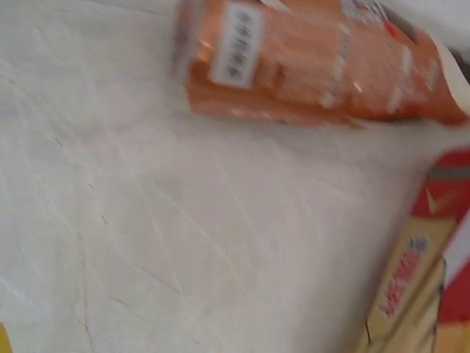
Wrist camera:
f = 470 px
Operator: Say the brown bottle at (343, 61) is blown leftward. Does it drift toward the edge or the middle of the image?
a. the middle
b. the edge
Robot: a
Operator: Suppose the lens faces south horizontally: is the brown bottle at (343, 61) more to the east or west of the image centre?
a. west
b. east
Robot: a
